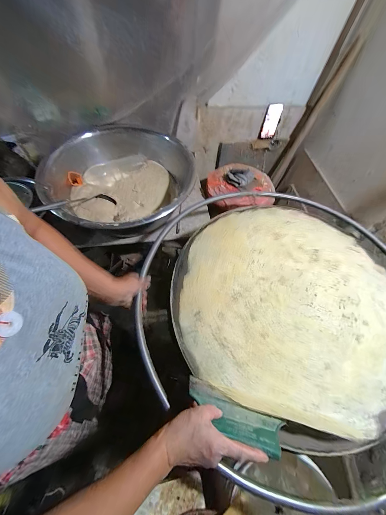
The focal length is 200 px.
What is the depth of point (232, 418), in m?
0.370
